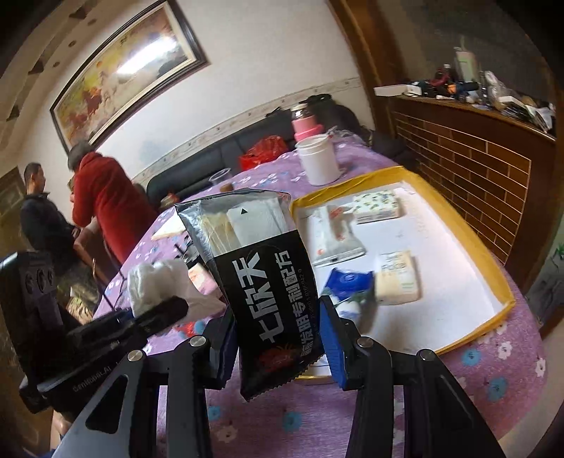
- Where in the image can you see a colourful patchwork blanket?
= not found
- Distance of the upright black packet from the lens? (Unit: feet) Leave out the unit.
= 0.3
- what is distance of point (155,195) to the camera
(Unit: feet) Leave out the unit.
= 5.4
